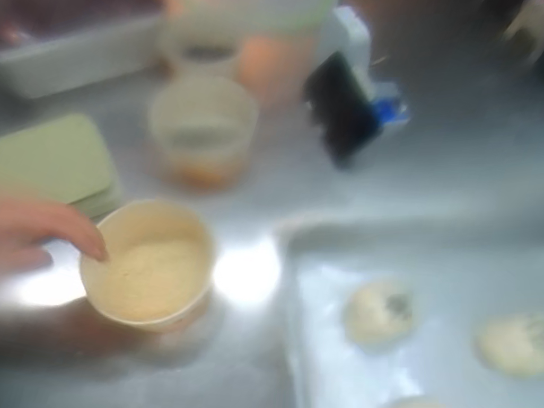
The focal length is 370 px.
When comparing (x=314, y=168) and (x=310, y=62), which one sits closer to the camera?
(x=314, y=168)

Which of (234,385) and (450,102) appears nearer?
(234,385)

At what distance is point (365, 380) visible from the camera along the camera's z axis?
1.190ft

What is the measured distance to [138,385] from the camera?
356 millimetres

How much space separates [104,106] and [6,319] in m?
0.341

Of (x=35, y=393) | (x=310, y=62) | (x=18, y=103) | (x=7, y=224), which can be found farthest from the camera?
(x=310, y=62)

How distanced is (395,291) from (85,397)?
312 mm

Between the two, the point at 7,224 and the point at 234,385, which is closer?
the point at 7,224

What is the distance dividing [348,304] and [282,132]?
0.262 m

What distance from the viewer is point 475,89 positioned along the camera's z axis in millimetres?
665

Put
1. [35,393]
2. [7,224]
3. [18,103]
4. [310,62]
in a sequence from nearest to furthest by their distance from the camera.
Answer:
[7,224]
[35,393]
[18,103]
[310,62]

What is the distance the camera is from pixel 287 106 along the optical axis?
0.580 m

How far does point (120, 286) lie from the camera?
391mm

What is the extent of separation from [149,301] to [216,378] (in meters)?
0.104

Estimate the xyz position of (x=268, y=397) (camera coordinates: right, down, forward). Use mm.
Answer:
(-3, 189, 361)

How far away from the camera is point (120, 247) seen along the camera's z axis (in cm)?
40.4

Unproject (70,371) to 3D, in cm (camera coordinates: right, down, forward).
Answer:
(-19.1, 15.9, 34.9)

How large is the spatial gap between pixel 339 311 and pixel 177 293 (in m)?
0.171

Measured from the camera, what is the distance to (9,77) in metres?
0.516

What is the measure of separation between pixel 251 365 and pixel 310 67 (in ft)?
1.753

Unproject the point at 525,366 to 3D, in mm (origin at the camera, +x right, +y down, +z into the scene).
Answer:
(253, 162, 368)

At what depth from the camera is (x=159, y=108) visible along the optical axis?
54.6 centimetres

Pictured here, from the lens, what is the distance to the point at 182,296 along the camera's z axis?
0.391 metres
